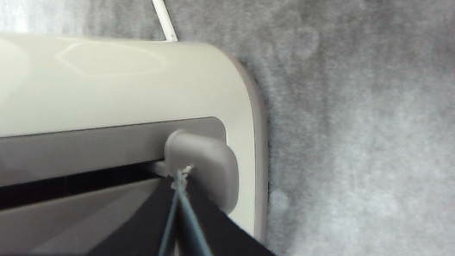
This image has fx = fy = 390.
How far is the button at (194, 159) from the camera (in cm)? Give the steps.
True size ≈ 3.0 cm
Endpoints: (165, 142), (238, 185)
Size in the image = sqrt((238 - 165)^2 + (185 - 142)^2) = 85 px
Depth = focal length * true size / size in the image = 390 * 3.0 / 85 = 13.8 cm
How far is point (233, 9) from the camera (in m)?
0.21
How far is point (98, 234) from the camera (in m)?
0.13
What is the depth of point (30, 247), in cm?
11.4
